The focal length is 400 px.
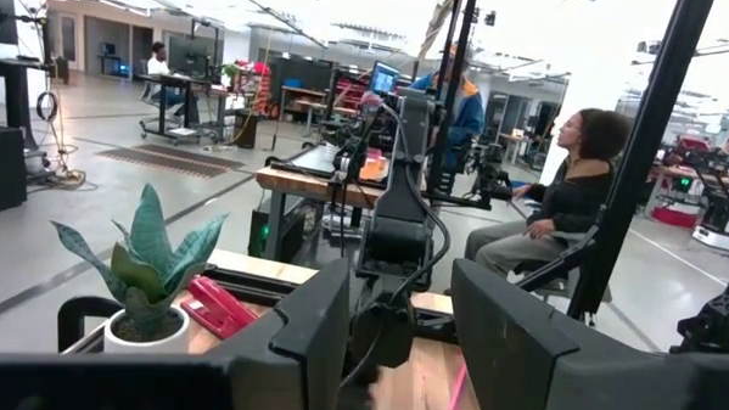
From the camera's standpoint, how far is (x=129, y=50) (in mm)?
5652

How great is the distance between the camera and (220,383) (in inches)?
1.34

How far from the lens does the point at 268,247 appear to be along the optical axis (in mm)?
1940

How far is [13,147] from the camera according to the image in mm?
2890

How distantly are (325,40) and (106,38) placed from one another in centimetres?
321.7

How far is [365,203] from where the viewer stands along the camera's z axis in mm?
1717

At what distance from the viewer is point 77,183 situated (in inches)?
145.02

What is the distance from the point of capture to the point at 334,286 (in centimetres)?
8.5

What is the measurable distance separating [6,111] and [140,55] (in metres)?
2.577

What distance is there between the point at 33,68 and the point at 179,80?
192.1 centimetres

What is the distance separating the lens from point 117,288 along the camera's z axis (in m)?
0.464

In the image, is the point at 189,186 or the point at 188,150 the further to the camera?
the point at 188,150

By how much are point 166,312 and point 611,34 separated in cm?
509.7

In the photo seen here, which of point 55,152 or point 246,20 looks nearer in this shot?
point 55,152

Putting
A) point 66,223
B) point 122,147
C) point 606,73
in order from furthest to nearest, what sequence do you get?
point 122,147, point 606,73, point 66,223

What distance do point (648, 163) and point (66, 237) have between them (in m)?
0.800

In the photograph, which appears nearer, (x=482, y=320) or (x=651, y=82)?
(x=482, y=320)

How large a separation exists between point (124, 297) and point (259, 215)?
168.6cm

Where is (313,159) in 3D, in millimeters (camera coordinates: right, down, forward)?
(-272, -240, 2122)

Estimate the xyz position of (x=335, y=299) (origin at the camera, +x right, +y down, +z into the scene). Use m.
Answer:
(-0.006, 0.019, 0.079)

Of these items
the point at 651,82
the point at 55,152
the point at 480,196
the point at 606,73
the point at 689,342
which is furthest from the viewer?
the point at 606,73

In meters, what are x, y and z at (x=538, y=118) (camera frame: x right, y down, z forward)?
(2.253, -1.117, 5.056)

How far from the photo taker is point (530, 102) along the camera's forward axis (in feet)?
16.780
